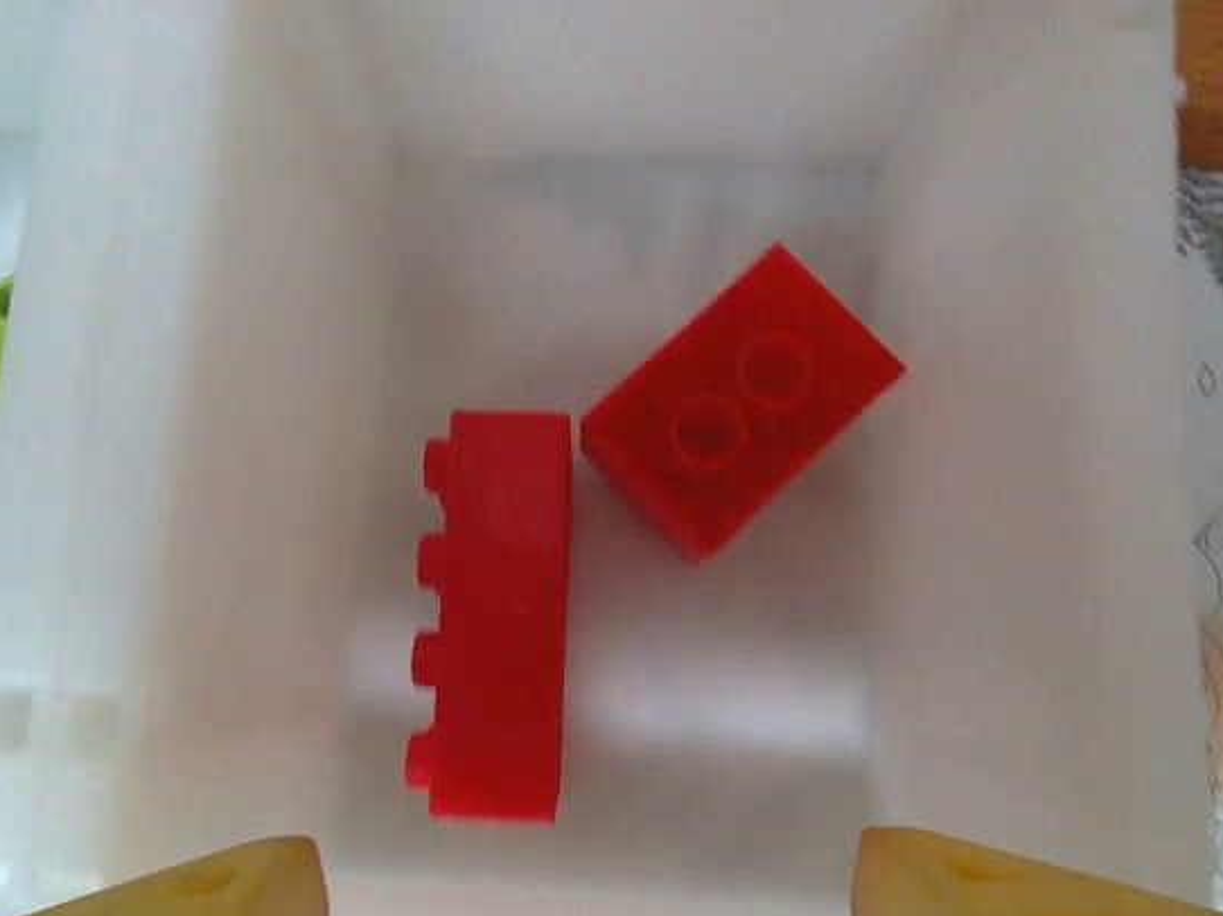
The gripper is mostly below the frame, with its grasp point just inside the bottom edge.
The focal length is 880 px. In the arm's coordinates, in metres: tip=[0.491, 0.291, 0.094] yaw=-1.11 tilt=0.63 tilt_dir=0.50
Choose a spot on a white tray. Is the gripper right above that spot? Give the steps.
White tray: pixel (190, 452)
Going straight down, the gripper lands at: (598, 807)
Error right in the picture ~ -0.044 m
Error up in the picture ~ 0.046 m
Picture right, in the arm's axes = (cos(yaw), sin(yaw)) = (cos(-1.11), sin(-1.11)) = (0.445, -0.896)
Picture up, in the arm's axes = (-sin(yaw), cos(yaw)) = (0.896, 0.445)
Move = error right * picture right + error up * picture up = -0.044 * (0.445, -0.896) + 0.046 * (0.896, 0.445) = (0.022, 0.060) m
Target = tip + move = (0.491, 0.291) + (0.022, 0.060) = (0.513, 0.351) m
Distance to move = sqrt(0.022**2 + 0.060**2) = 0.064 m
Lined up (within 0.02 m)? 0.064 >= 0.02, so no
